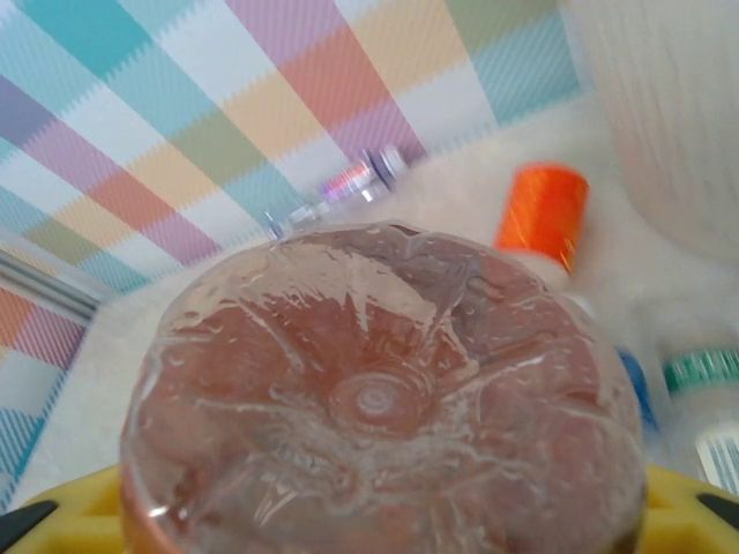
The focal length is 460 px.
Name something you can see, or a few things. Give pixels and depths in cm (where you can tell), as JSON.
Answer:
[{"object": "crushed bottle", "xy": [352, 186], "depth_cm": 49.8}, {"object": "brownish tint", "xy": [381, 404]}, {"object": "bin", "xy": [676, 115], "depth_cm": 21.9}]

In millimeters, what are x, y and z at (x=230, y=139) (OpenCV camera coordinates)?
(-160, -167, 541)

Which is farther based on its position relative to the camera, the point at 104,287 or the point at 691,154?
the point at 104,287

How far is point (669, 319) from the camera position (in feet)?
0.98

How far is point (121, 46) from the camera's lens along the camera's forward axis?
455 millimetres

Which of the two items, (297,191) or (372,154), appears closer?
(372,154)

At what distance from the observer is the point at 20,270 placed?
746mm

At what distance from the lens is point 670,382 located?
0.24 meters

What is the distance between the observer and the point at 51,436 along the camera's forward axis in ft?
2.12

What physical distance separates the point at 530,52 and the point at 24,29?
1.641 ft

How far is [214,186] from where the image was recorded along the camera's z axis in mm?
601

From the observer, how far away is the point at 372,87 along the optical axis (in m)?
0.48

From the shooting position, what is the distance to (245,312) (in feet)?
0.30

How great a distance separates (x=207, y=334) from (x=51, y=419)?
29.97 inches

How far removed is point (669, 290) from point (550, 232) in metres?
0.09

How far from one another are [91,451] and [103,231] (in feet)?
1.03

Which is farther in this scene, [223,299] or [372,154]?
[372,154]

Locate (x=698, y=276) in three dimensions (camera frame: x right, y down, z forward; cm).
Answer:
(22.5, -0.1, 30.3)
